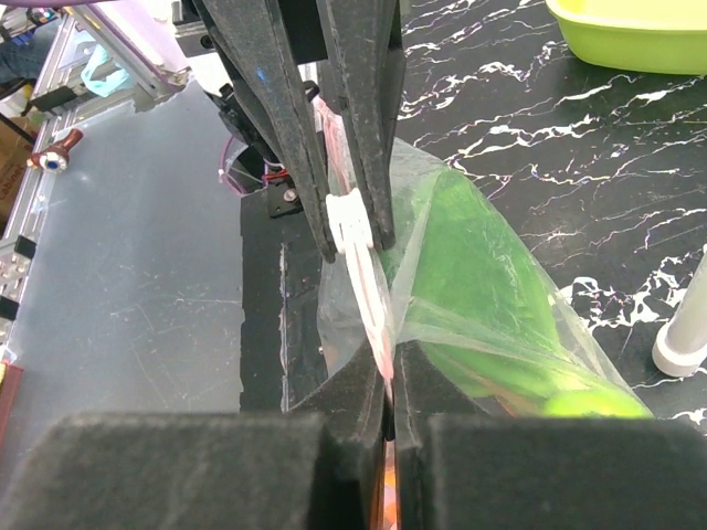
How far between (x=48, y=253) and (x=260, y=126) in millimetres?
759

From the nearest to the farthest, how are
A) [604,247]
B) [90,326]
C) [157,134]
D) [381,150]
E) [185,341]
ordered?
[381,150] → [604,247] → [185,341] → [90,326] → [157,134]

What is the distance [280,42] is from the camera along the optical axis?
115 mm

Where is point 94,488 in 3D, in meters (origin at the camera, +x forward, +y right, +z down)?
(0.033, -0.017, 0.015)

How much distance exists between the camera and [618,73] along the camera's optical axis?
510 millimetres

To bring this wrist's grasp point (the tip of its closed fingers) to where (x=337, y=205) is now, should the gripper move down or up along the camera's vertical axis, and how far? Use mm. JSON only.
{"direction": "up", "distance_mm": 36}

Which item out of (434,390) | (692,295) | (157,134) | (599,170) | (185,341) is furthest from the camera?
(157,134)

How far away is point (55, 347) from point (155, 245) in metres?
0.18

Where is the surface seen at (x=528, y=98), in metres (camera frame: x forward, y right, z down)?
(0.544, 0.205, -0.195)

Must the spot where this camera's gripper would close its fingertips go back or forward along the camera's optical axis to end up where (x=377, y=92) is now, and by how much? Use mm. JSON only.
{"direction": "back", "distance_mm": 29}

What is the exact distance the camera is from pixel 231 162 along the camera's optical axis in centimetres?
70.1

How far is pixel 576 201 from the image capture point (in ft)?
1.51

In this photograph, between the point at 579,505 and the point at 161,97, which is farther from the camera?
the point at 161,97

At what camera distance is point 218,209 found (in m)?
0.67

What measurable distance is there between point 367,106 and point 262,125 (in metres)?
0.05

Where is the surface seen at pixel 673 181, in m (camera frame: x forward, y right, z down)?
(0.427, 0.304, -0.079)

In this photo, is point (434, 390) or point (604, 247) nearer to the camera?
point (434, 390)

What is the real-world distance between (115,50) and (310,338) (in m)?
0.62

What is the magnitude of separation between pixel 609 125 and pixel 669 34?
0.10 metres

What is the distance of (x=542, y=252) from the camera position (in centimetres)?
44.9

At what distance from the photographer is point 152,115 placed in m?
0.86

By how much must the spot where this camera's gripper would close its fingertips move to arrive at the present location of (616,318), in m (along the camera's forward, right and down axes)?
(0.244, 0.215, 0.026)

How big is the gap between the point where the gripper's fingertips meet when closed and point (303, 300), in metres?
0.40

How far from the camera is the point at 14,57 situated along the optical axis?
1.30m

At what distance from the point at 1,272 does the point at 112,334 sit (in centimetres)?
29.0

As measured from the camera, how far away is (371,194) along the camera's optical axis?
0.12m
